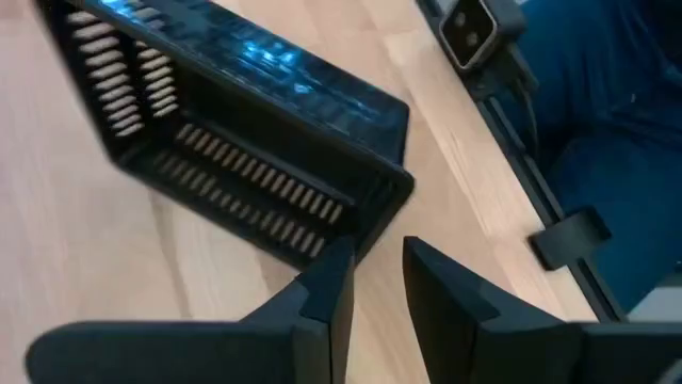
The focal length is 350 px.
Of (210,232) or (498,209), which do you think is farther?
(498,209)

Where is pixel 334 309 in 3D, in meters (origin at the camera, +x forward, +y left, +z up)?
(0.065, 0.002, -0.021)

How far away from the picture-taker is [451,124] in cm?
25.0

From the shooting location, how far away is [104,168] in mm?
202

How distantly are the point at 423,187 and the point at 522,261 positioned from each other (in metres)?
0.080

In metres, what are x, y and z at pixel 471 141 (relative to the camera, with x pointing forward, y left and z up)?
(0.248, -0.092, 0.039)

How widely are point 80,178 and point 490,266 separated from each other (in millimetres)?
253

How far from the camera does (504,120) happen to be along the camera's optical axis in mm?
258

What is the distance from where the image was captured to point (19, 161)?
0.639 feet

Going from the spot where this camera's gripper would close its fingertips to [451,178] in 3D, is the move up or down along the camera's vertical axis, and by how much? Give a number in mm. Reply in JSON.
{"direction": "up", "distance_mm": 30}

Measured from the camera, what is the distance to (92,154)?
0.203m

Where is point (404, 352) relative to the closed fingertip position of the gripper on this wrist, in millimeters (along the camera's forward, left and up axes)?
(85, -24, -70)

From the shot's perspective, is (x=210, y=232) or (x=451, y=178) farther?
(x=451, y=178)

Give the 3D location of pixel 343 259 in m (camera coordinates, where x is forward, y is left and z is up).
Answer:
(0.088, 0.000, -0.016)

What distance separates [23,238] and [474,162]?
274 millimetres

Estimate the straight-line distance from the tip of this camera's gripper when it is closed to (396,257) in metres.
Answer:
0.106

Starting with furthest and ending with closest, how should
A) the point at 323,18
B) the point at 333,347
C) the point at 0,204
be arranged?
the point at 323,18 > the point at 0,204 > the point at 333,347

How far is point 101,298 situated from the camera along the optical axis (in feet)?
0.588

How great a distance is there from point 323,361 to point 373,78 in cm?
22.5

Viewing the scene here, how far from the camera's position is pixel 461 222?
0.742 ft

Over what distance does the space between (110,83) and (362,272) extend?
162mm

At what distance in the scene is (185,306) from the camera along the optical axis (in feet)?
0.604

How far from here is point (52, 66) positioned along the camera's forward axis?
217 mm

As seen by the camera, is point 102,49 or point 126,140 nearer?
point 102,49

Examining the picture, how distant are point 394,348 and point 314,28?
8.98 inches

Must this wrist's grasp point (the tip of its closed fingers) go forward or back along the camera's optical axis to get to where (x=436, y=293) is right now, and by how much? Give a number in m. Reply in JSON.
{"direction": "back", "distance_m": 0.034}

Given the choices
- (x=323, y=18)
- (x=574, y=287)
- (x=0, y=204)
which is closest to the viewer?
(x=0, y=204)
